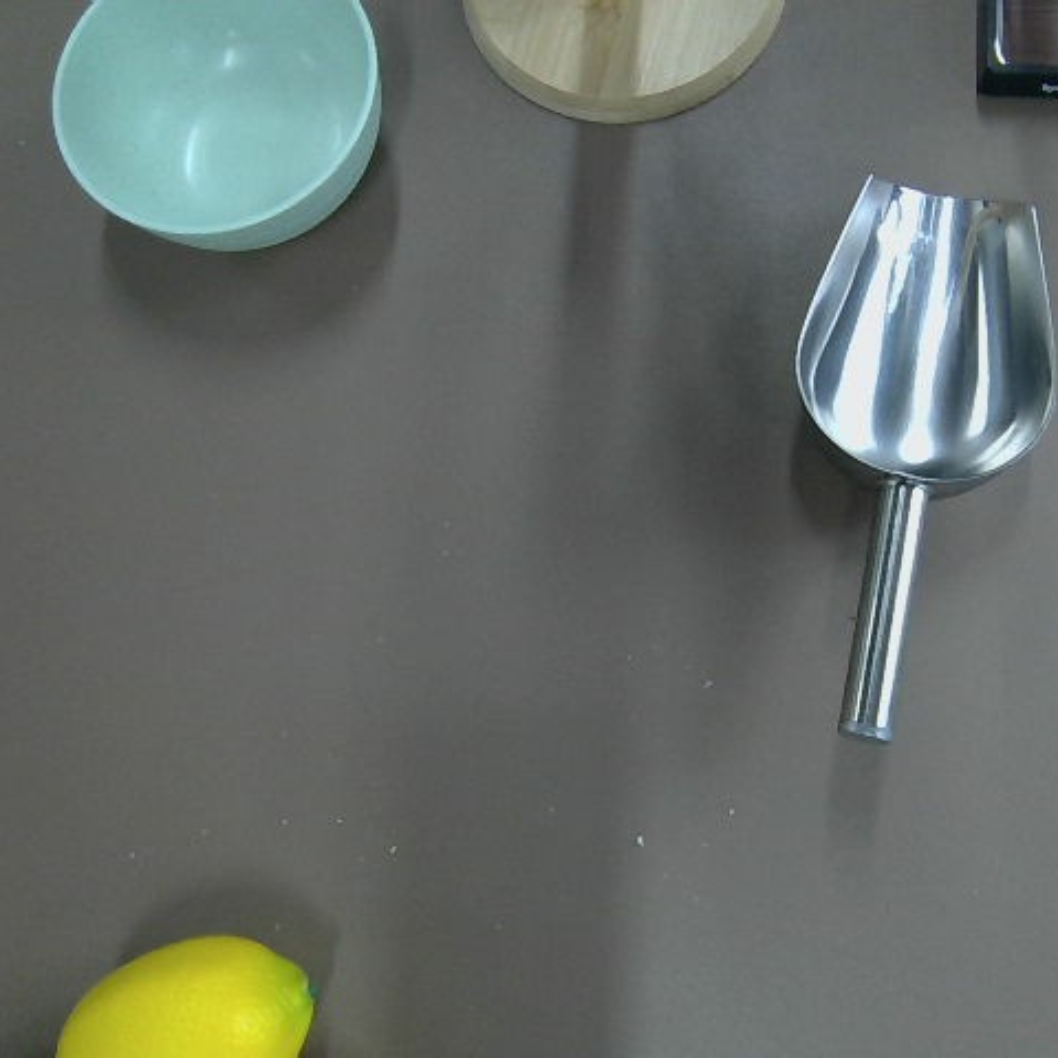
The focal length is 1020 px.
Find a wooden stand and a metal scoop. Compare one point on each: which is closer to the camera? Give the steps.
Wooden stand: pixel (596, 60), depth ≈ 45.2 cm
Metal scoop: pixel (924, 364), depth ≈ 40.4 cm
Depths: 40.4 < 45.2
Closer to the camera: metal scoop
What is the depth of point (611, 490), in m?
0.423
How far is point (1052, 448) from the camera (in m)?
0.415
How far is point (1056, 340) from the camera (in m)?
0.424
